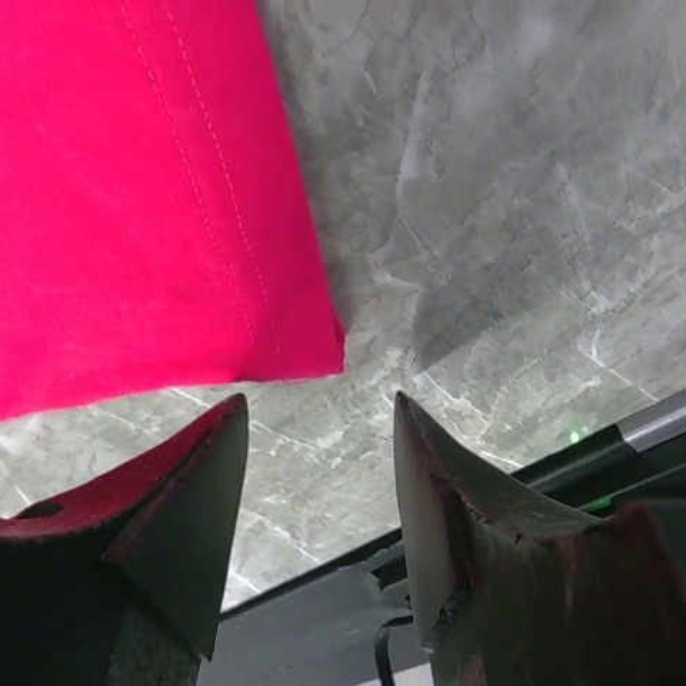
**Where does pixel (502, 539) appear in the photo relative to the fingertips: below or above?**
below

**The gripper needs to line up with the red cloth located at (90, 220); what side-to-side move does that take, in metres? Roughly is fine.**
left: 0.05 metres

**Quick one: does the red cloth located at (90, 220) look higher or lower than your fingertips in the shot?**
higher

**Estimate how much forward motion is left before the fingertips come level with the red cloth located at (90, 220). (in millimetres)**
16 millimetres

